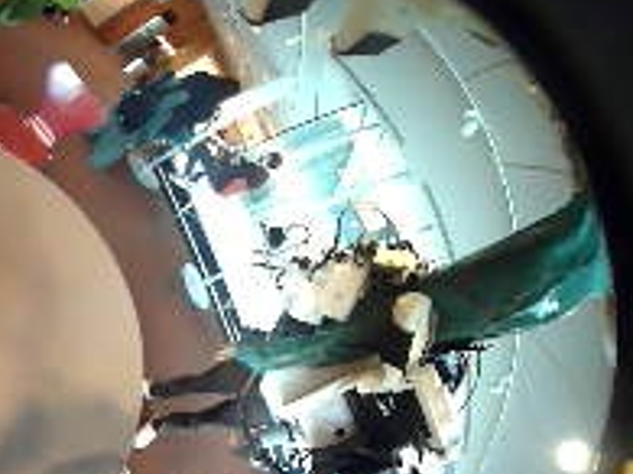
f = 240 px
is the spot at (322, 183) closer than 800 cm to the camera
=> yes
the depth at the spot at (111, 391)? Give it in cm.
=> 30.4 cm
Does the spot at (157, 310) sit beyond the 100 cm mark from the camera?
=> yes
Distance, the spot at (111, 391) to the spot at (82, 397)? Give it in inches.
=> 3.2 in
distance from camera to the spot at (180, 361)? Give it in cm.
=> 163.5 cm
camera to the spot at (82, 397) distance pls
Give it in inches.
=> 8.9 in
